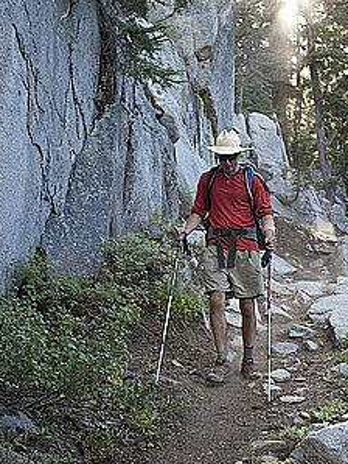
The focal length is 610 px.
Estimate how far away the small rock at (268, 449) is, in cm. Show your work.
Opposite edges: (251, 447), (289, 449)
True size ≈ 34.4 cm
Size in the image = sqrt((289 - 251)^2 + (449 - 447)^2) = 38 px
Depth = focal length * true size / size in the image = 610 * 34.4 / 38 = 552.2 cm
